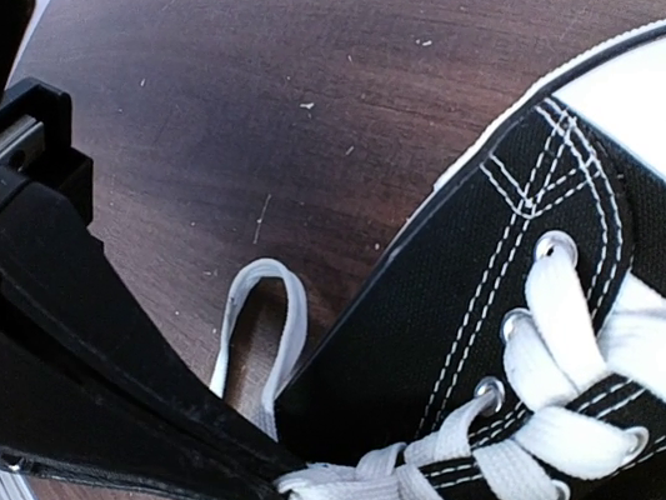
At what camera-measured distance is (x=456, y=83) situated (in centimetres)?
12.2

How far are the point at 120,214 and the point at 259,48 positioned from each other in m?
0.10

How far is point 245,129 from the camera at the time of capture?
0.16 metres

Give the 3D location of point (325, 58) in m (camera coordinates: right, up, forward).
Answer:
(-0.003, 0.072, 0.148)

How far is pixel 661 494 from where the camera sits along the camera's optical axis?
53mm

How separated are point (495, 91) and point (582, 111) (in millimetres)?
48

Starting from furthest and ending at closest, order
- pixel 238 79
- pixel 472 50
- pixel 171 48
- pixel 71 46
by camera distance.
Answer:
pixel 71 46
pixel 171 48
pixel 238 79
pixel 472 50

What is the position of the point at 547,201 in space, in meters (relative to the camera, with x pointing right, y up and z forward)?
(0.041, 0.009, 0.074)

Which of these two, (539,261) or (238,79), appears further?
(238,79)

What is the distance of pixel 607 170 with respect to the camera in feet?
0.21

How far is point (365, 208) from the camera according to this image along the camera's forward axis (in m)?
0.13

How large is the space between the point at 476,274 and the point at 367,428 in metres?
0.04

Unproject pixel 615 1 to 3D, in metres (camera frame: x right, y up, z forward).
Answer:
(0.091, 0.081, 0.100)

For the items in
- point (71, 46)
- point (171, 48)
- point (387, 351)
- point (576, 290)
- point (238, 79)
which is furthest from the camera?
point (71, 46)

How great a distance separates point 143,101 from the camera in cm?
20.2

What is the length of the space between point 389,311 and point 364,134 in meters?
0.07

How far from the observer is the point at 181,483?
6.0cm

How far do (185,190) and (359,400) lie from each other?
0.12 metres

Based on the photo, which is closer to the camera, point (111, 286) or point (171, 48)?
point (111, 286)

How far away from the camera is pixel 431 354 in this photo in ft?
0.29

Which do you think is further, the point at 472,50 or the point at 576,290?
the point at 472,50

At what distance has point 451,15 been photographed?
12.6cm

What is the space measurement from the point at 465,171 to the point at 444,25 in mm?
71
